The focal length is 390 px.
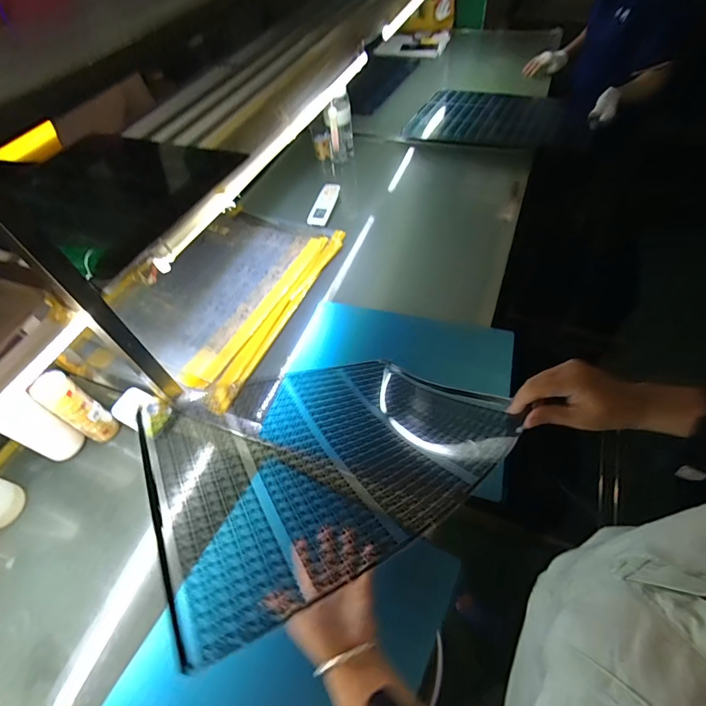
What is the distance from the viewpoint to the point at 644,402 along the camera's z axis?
1.308 ft

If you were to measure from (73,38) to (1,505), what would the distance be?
1.41 m

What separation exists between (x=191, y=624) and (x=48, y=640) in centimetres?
38.0

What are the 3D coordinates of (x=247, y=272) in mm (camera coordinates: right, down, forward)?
(-254, -195, 943)

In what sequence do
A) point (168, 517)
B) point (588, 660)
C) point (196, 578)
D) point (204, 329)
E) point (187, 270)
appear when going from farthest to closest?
point (187, 270), point (204, 329), point (168, 517), point (196, 578), point (588, 660)

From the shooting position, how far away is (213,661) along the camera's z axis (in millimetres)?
304

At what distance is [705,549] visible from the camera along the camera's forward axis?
23.7cm

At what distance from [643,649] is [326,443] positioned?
0.38 m

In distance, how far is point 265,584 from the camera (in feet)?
1.18

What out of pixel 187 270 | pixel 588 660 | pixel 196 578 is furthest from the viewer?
pixel 187 270

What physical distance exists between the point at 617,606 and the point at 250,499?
1.125 feet

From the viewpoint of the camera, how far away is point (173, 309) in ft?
2.95

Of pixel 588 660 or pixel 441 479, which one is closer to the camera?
pixel 588 660

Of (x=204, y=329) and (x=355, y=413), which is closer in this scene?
(x=355, y=413)

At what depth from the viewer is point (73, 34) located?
1216 mm

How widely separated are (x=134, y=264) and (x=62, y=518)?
0.49 m

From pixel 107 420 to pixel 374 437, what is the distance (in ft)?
1.60

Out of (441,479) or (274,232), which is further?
(274,232)

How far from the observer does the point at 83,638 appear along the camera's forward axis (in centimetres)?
53.2

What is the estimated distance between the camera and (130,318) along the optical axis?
85.3cm

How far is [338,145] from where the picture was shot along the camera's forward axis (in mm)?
1170

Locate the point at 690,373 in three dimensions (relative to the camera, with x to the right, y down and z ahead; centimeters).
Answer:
(68.2, 4.1, 78.9)

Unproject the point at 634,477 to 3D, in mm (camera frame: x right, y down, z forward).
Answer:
(316, 140, 439)
